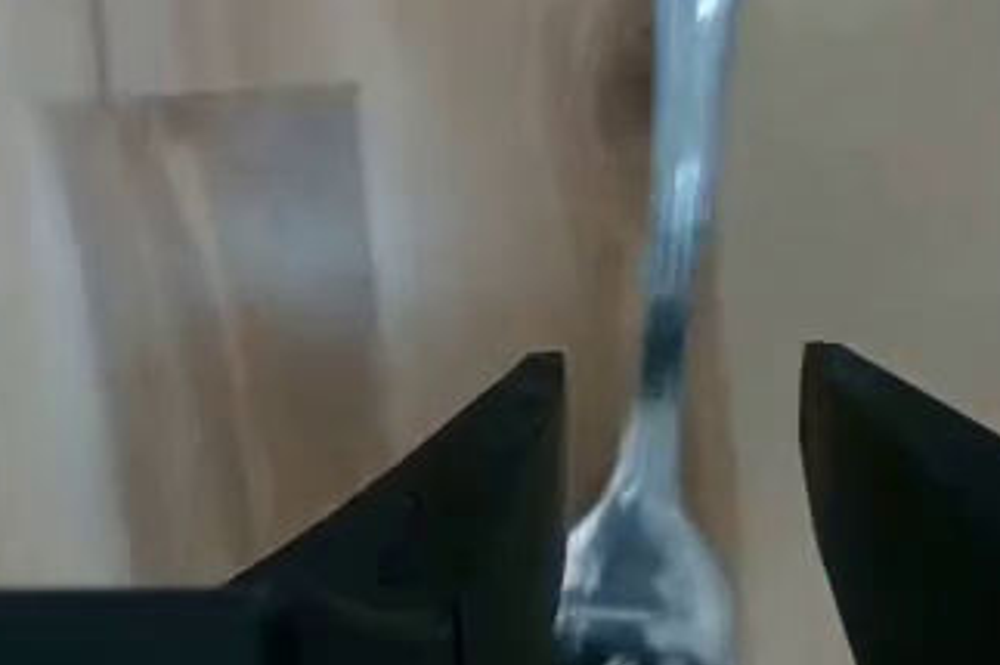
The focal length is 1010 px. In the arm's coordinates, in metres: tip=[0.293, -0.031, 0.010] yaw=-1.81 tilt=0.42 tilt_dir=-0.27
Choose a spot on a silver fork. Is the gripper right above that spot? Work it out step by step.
Silver fork: pixel (648, 607)
Spot straight below the gripper: (663, 377)
Error right in the picture ≈ -0.002 m
Error up in the picture ≈ -0.028 m
Picture right, in the arm's axes = (cos(yaw), sin(yaw)) = (cos(-1.81), sin(-1.81)) = (-0.237, -0.972)
Picture up, in the arm's axes = (-sin(yaw), cos(yaw)) = (0.972, -0.237)
Move = error right · picture right + error up · picture up = -0.002 · (-0.237, -0.972) + (-0.028) · (0.972, -0.237) = (-0.027, 0.009) m
Target = tip + move = (0.293, -0.031) + (-0.027, 0.009) = (0.266, -0.022) m
Distance to move = √((-0.027)² + 0.009²) = 0.028 m
Lined up (within 0.02 m)? 0.028 ≥ 0.02, so no
